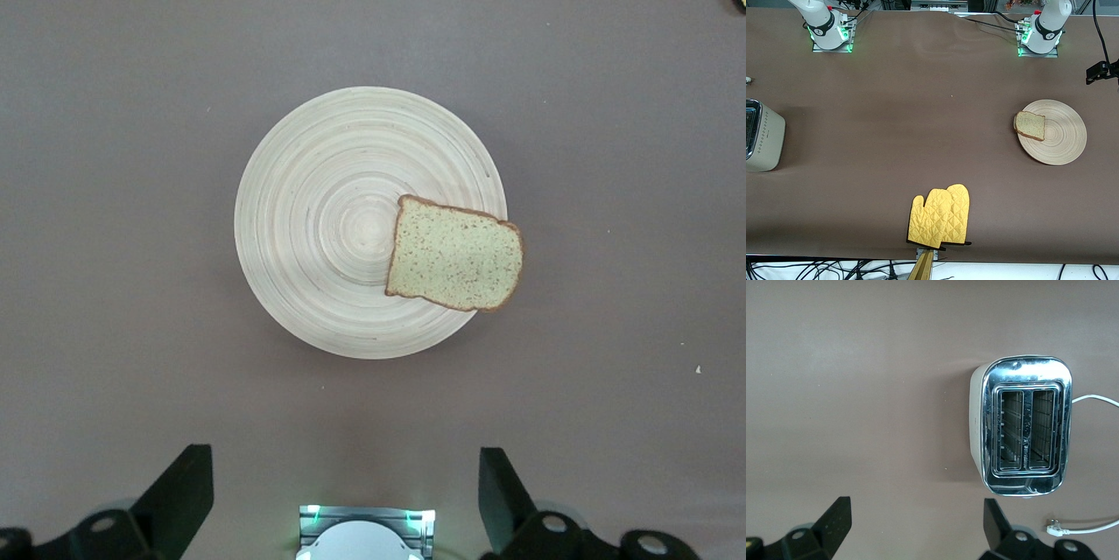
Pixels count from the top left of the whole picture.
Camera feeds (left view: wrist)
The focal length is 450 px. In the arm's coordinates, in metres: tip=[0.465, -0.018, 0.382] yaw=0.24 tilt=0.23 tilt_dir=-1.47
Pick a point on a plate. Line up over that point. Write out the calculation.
Plate: pixel (316, 223)
Spot straight below the gripper: (377, 238)
Error right in the picture ~ -0.069 m
Error up in the picture ~ 0.019 m
Picture right, in the arm's axes = (cos(yaw), sin(yaw)) = (cos(0.24), sin(0.24)) = (0.971, 0.238)
Picture up, in the arm's axes = (-sin(yaw), cos(yaw)) = (-0.238, 0.971)
Move = error right * picture right + error up * picture up = -0.069 * (0.971, 0.238) + 0.019 * (-0.238, 0.971) = (-0.072, 0.002) m
New position = tip + move = (0.465, -0.018) + (-0.072, 0.002) = (0.393, -0.016) m
Distance to move = sqrt((-0.072)**2 + 0.002**2) = 0.072 m
Lined up already (within 0.02 m)? 0.072 >= 0.02, so no
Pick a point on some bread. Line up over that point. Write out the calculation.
Bread: pixel (456, 253)
Spot straight below the gripper: (377, 238)
Error right in the picture ~ 0.086 m
Error up in the picture ~ -0.010 m
Picture right, in the arm's axes = (cos(yaw), sin(yaw)) = (cos(0.24), sin(0.24)) = (0.971, 0.238)
Picture up, in the arm's axes = (-sin(yaw), cos(yaw)) = (-0.238, 0.971)
Move = error right * picture right + error up * picture up = 0.086 * (0.971, 0.238) + (-0.010) * (-0.238, 0.971) = (0.086, 0.011) m
New position = tip + move = (0.465, -0.018) + (0.086, 0.011) = (0.551, -0.007) m
Distance to move = sqrt(0.086**2 + 0.011**2) = 0.087 m
Lined up already (within 0.02 m)? 0.087 >= 0.02, so no
